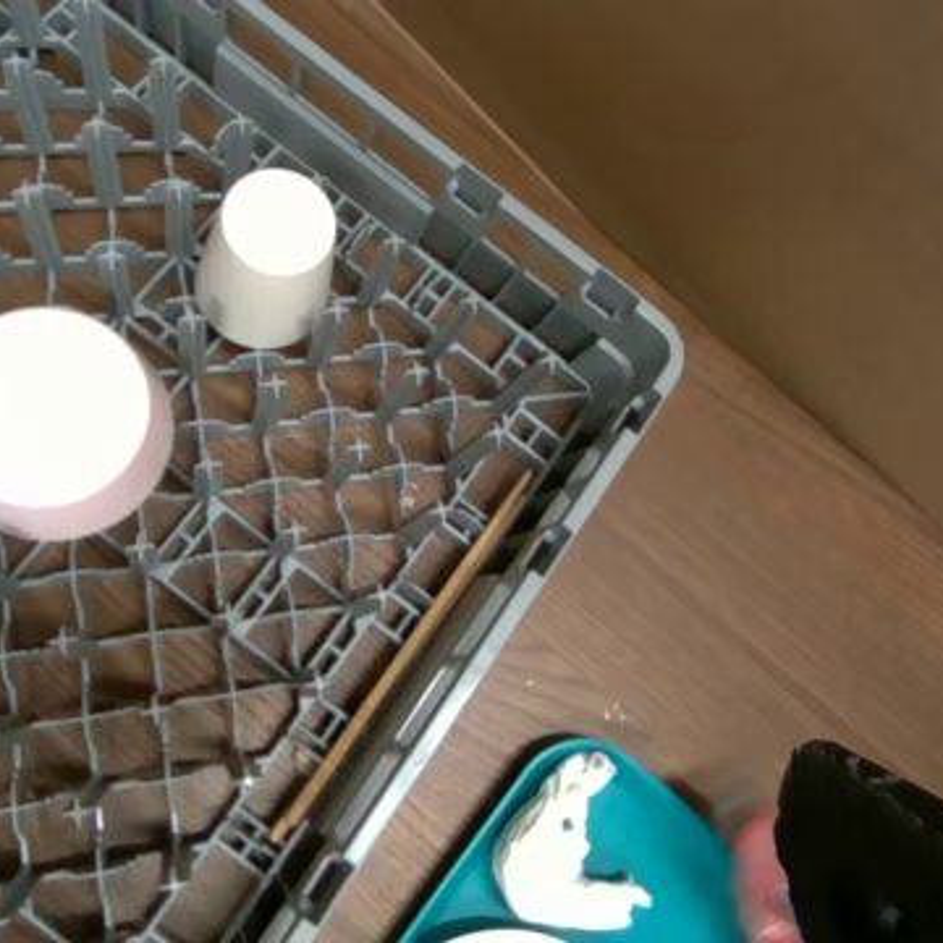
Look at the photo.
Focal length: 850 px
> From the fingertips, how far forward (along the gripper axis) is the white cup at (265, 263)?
34.9 cm
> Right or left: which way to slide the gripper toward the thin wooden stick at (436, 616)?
Right
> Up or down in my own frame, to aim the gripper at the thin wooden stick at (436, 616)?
Down
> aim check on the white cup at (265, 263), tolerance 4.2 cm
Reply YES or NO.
NO
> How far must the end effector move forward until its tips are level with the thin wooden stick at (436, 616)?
33.0 cm
